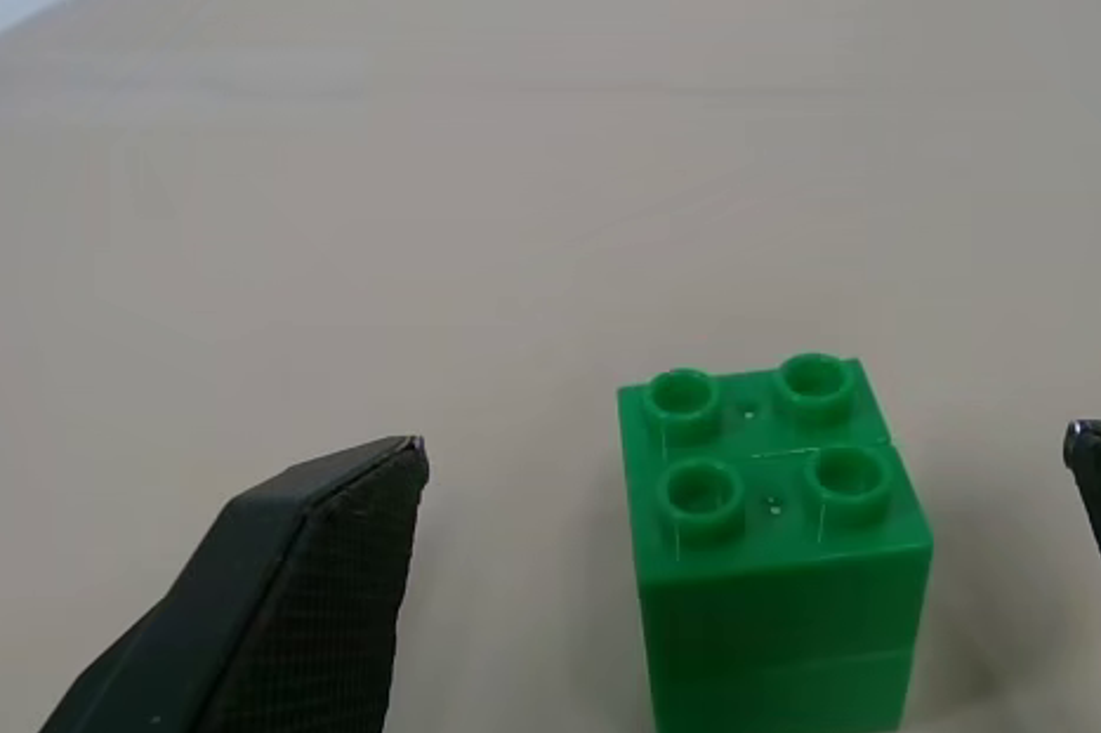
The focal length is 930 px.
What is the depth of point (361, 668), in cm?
7.9
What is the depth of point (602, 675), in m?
0.13
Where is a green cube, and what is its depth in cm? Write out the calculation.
Pixel: (769, 550)
Edge pixels: (637, 569), (929, 532)
Size in pixels = √((929 - 637)² + (569 - 532)²) = 294 px
Actual size ≈ 3.2 cm
Depth = focal length × actual size / size in pixels = 930 × 3.2 / 294 = 10.1 cm
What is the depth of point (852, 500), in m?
0.10
